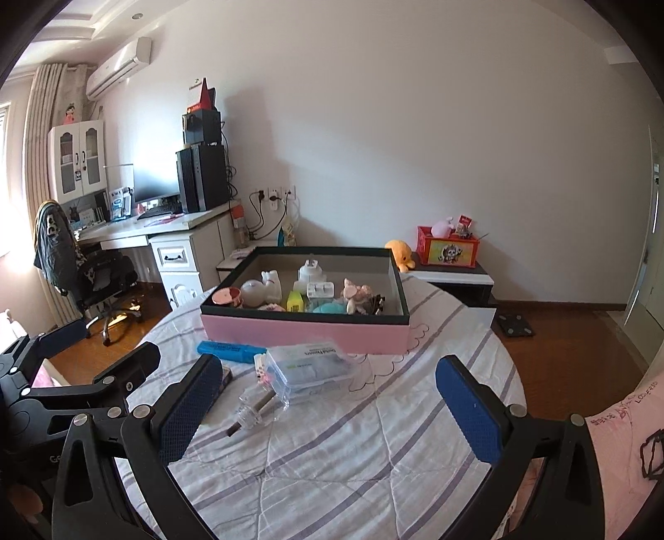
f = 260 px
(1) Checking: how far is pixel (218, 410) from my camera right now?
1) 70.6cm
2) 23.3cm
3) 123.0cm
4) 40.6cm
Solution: 2
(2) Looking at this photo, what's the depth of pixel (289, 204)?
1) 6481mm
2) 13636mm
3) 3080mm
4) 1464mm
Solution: 4
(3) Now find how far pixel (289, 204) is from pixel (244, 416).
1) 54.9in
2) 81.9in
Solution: 1
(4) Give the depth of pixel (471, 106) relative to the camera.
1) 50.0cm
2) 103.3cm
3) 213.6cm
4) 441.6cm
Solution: 2
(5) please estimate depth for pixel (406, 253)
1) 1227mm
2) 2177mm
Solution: 1
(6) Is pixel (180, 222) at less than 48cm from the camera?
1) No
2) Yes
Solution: 1
